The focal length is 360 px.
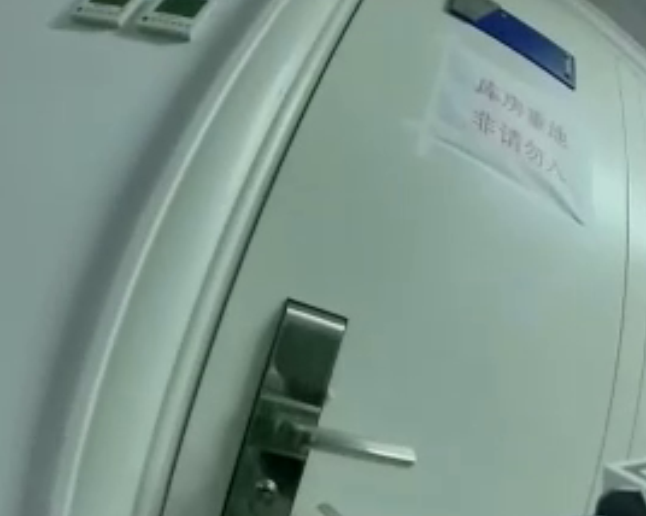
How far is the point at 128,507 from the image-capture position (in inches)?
11.03

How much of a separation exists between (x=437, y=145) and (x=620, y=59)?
0.71 m

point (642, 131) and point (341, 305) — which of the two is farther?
point (642, 131)

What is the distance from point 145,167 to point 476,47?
0.54m

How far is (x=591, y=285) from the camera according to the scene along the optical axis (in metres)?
0.48

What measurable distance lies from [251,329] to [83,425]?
7.52 inches

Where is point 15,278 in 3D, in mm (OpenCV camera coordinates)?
(-330, 4, 336)

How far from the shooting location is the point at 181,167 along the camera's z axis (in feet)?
1.26

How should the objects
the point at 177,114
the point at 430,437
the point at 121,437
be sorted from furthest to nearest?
the point at 177,114 → the point at 430,437 → the point at 121,437

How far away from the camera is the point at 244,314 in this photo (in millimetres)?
369

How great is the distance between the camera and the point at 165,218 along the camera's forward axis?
1.206ft

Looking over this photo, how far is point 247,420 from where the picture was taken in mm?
334

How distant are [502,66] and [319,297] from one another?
518 millimetres

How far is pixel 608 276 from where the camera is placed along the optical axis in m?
0.49

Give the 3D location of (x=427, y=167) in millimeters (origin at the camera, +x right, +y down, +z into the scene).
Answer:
(133, -120, 472)

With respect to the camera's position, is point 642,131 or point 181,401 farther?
point 642,131

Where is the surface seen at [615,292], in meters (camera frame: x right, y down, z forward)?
(0.470, 0.032, 0.490)

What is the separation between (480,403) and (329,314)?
0.22m

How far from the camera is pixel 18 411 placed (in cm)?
29.1

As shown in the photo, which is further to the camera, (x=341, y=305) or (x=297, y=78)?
(x=297, y=78)

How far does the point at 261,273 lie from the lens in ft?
1.27

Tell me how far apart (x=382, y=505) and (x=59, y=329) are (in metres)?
0.39

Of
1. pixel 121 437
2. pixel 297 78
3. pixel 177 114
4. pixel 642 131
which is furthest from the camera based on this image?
pixel 642 131
